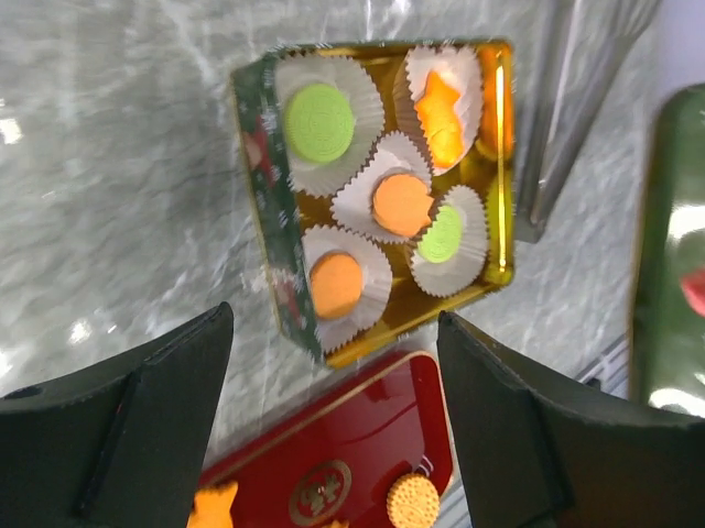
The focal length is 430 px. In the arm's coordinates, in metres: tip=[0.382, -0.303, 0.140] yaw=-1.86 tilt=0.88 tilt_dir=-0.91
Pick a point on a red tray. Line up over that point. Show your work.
Red tray: at (326, 466)
Spot straight below the gripper: (218, 260)
Gap right in the image ≈ 0.075 m
Gap up in the image ≈ -0.169 m
Image right, in the arm's axes = (cos(yaw), sin(yaw)) = (cos(-1.86), sin(-1.86)) = (-0.285, -0.958)
Image up, in the arm's axes = (-sin(yaw), cos(yaw)) = (0.958, -0.285)
Move = gap right × image right + gap up × image up = 0.075 × (-0.285, -0.958) + (-0.169) × (0.958, -0.285) = (-0.183, -0.024) m
New position = tip + move = (0.382, -0.303) + (-0.183, -0.024) = (0.199, -0.327) m
Distance to move = √((-0.183)² + (-0.024)²) = 0.185 m
Lined up before moving (within 0.02 m)? 0.185 ≥ 0.02, so no
